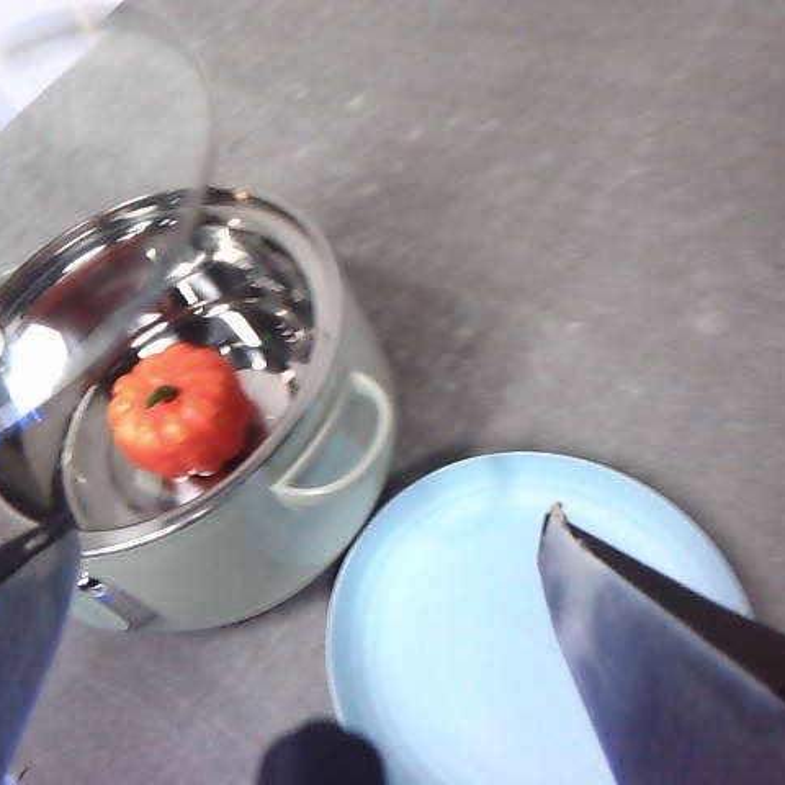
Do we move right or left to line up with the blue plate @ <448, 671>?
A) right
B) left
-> A
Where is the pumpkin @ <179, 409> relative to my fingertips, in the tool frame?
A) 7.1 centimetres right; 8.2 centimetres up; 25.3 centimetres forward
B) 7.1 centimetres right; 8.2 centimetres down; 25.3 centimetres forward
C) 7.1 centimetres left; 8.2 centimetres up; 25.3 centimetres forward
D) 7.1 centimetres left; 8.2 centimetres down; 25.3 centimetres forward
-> D
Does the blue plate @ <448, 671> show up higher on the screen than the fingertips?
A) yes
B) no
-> B
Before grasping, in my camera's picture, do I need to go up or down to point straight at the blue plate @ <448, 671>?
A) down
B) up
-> A
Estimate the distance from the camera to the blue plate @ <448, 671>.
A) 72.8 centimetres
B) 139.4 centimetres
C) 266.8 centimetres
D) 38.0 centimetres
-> D
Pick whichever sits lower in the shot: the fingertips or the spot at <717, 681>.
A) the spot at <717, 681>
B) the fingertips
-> A
